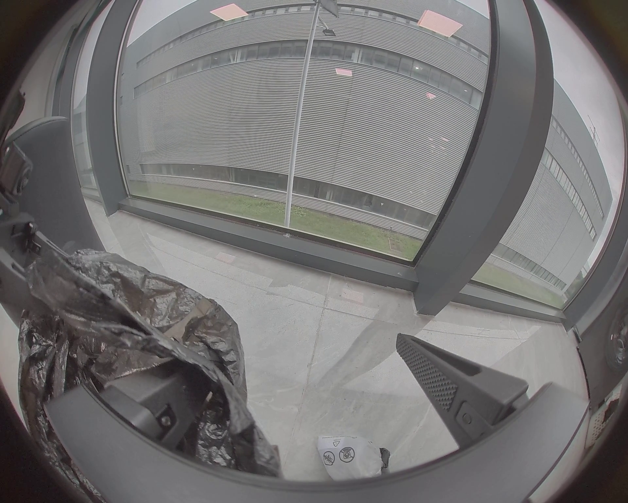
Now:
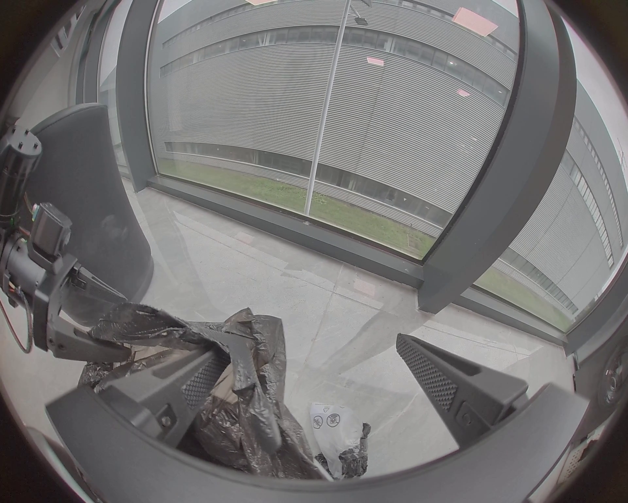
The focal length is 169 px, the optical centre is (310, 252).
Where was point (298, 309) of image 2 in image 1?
[287, 332]
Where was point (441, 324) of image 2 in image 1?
[441, 324]
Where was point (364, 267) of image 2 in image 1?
[354, 278]
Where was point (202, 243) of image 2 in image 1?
[177, 268]
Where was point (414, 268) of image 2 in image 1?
[406, 271]
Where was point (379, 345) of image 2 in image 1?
[381, 359]
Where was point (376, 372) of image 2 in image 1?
[385, 389]
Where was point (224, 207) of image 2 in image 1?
[199, 228]
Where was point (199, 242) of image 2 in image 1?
[174, 266]
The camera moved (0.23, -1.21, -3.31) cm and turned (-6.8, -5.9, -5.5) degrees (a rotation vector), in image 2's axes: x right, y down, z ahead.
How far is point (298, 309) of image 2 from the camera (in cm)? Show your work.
Match in image 1: (287, 332)
Lens distortion: small
Without the rotation = (287, 332) rotated by (6.8, 5.9, 5.5) degrees = (299, 306)
Disparity in y = 306 - 309 = -3 px, too small to triangulate
Depth by eye: about 36.4 cm
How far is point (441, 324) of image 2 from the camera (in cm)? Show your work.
Match in image 1: (441, 324)
Lens distortion: too large to triangulate
Depth by eye: about 35.7 cm
